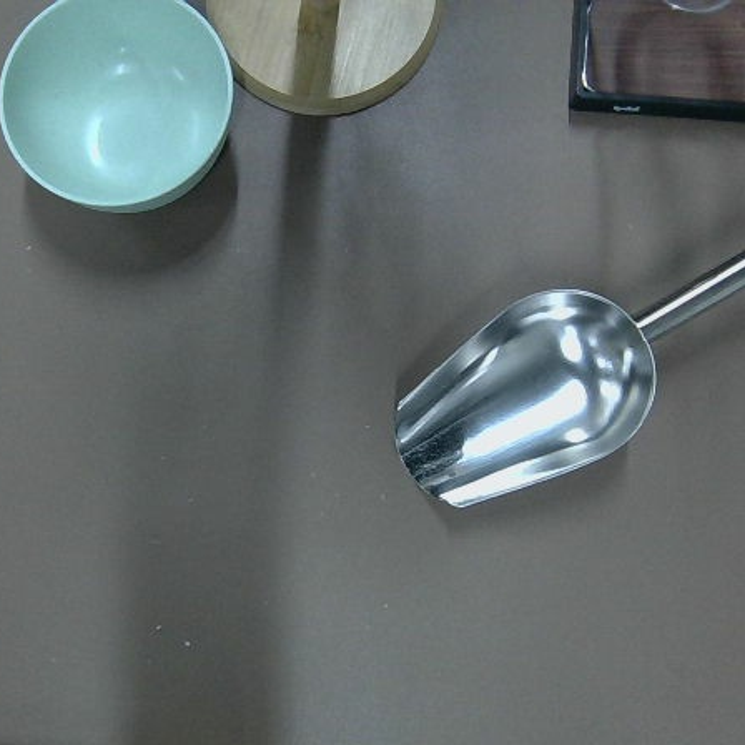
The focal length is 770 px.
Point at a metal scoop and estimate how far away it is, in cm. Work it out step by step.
Location: (527, 399)
Endpoints: (573, 290), (632, 437)
Apparent size = sqrt((632 - 573)**2 + (437 - 290)**2) = 158 px
Physical size ~ 8.7 cm
Distance from the camera = focal length * physical size / apparent size = 770 * 8.7 / 158 = 42.4 cm
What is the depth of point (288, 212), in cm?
48.2
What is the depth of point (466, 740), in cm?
43.7
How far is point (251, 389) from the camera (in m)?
0.47
